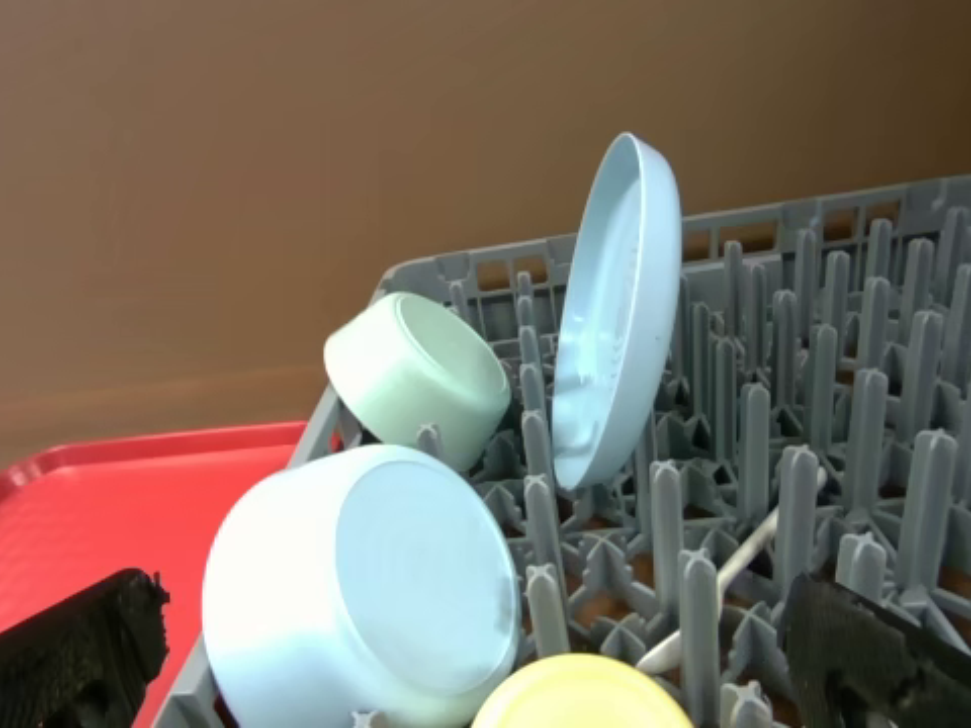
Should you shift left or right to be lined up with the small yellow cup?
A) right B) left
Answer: A) right
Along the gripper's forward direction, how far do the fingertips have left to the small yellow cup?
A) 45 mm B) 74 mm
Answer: A) 45 mm
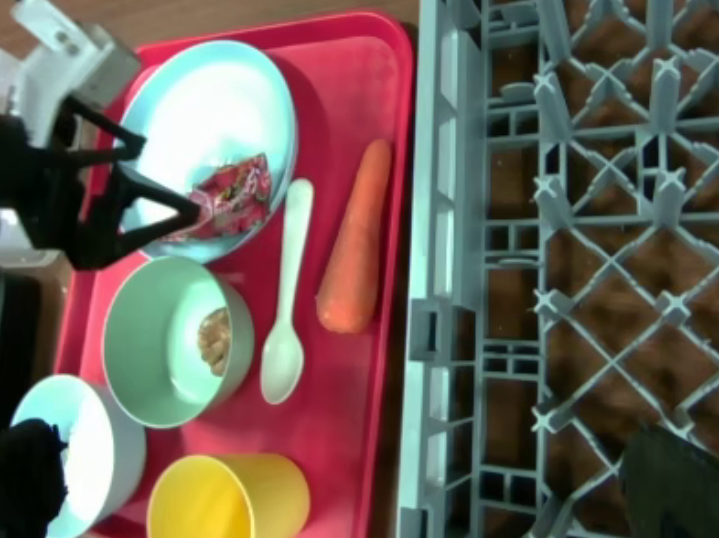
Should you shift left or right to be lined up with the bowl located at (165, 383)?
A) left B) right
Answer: A) left
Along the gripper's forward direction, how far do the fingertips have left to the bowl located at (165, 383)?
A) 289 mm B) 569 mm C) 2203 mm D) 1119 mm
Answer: A) 289 mm
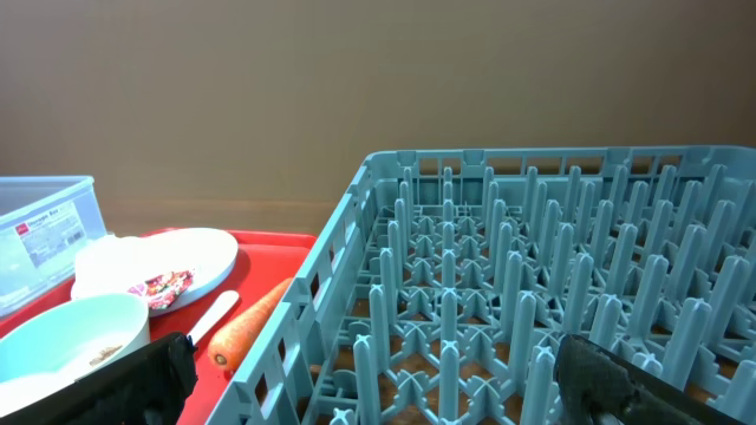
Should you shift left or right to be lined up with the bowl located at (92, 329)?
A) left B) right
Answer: A) left
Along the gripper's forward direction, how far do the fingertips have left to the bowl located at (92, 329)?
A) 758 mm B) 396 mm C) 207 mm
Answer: C) 207 mm
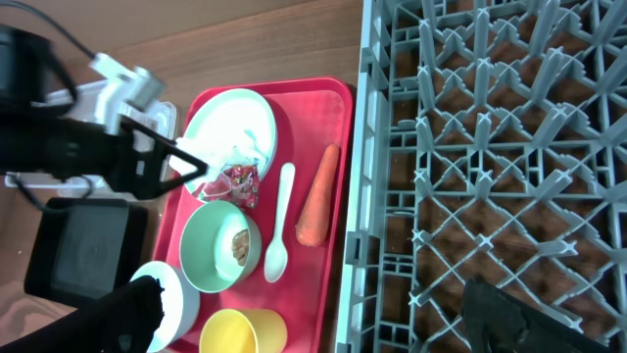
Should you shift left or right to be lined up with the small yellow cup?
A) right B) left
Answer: B) left
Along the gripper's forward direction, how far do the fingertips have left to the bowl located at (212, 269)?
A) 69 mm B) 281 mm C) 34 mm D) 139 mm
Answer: B) 281 mm
